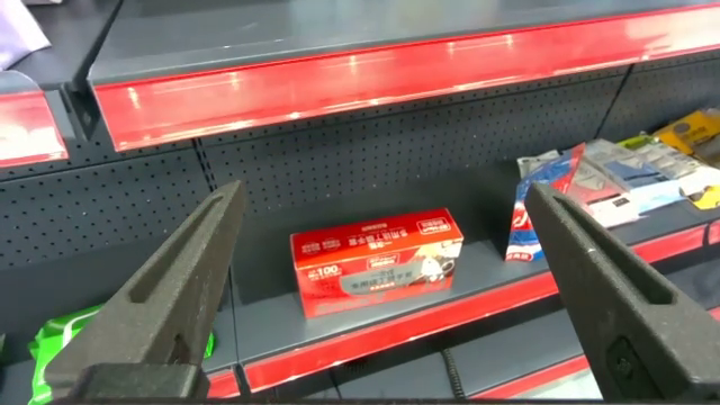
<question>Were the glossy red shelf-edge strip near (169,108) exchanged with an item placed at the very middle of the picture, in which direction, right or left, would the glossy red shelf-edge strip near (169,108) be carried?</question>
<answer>right</answer>
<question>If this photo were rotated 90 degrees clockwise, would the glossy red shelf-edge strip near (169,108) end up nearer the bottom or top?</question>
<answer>top</answer>
